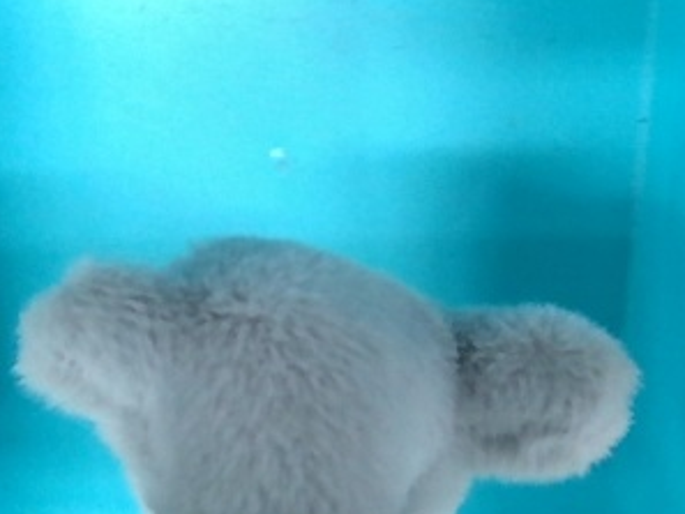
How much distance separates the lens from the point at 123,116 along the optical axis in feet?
0.908

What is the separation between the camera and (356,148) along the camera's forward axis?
27.5 centimetres

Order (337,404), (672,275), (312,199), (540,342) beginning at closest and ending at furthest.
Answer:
(337,404)
(540,342)
(672,275)
(312,199)

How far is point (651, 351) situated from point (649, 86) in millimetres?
79

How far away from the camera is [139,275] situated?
5.43 inches

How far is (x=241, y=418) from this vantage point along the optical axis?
0.124m

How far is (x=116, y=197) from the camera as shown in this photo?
286 millimetres

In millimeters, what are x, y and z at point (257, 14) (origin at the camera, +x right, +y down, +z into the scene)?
(-25, -72, 263)

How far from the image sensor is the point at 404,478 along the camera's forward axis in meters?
0.131

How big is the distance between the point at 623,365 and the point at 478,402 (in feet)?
0.086

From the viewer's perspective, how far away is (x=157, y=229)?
0.288 m

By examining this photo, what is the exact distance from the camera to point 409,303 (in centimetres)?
14.3

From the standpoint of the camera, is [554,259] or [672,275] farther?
[554,259]

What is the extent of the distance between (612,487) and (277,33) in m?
0.186

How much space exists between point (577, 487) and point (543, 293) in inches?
2.86

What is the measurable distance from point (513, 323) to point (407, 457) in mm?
33

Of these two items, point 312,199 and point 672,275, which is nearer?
point 672,275

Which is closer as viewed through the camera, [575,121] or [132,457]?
[132,457]

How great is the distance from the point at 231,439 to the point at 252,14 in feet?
0.559

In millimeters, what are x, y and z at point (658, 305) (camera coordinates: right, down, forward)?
(93, 14, 263)

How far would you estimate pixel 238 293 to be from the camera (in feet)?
0.433

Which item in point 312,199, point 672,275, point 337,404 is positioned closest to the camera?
point 337,404

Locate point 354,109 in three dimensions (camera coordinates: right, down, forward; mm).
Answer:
(3, -45, 271)
